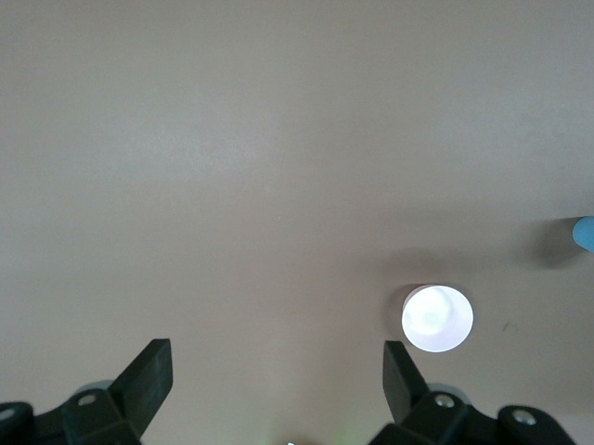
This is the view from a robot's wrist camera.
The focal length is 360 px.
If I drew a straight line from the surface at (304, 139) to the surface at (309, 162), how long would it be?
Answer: Looks like 4 centimetres.
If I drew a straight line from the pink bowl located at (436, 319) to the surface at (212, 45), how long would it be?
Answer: Looks like 61 centimetres.
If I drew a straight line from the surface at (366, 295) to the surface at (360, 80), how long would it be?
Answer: Looks like 37 centimetres.
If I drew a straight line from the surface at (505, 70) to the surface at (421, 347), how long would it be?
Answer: Looks like 48 centimetres.
